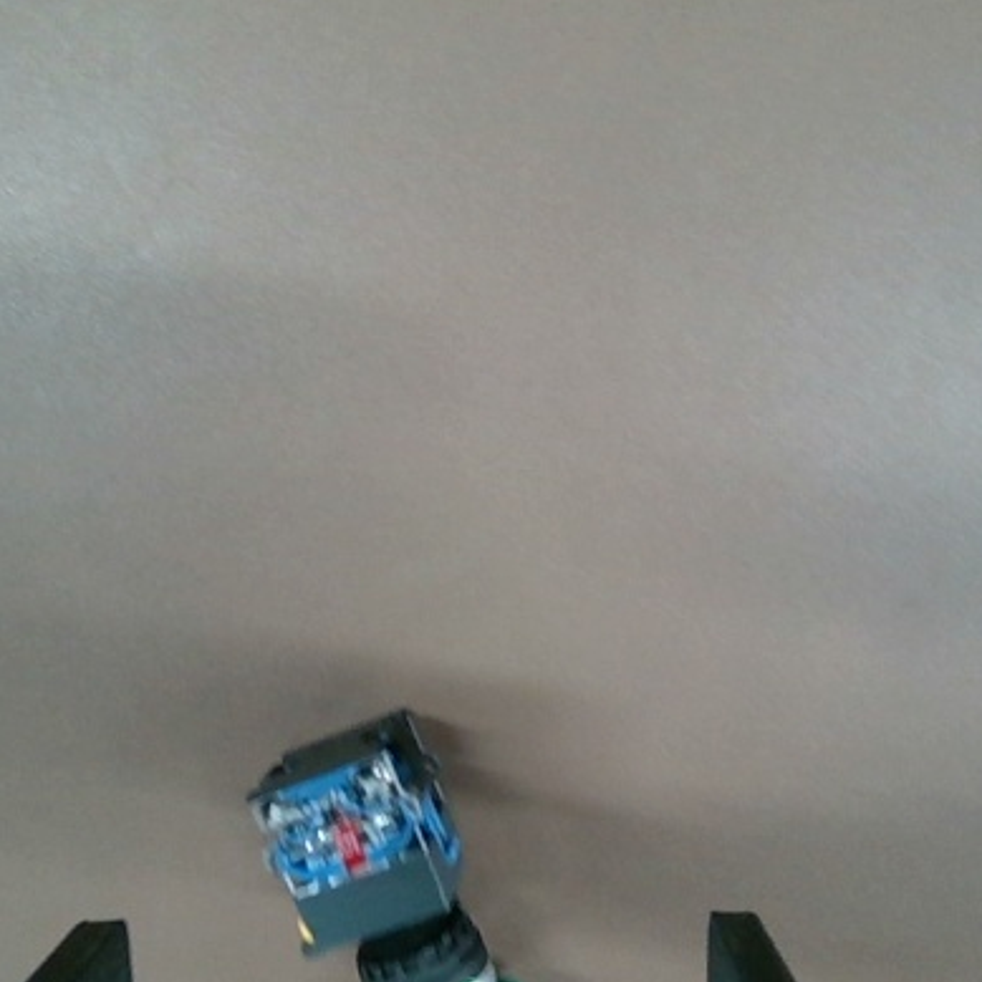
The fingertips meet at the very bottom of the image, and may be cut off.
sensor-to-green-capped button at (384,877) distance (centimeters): 21
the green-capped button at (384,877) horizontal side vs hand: left
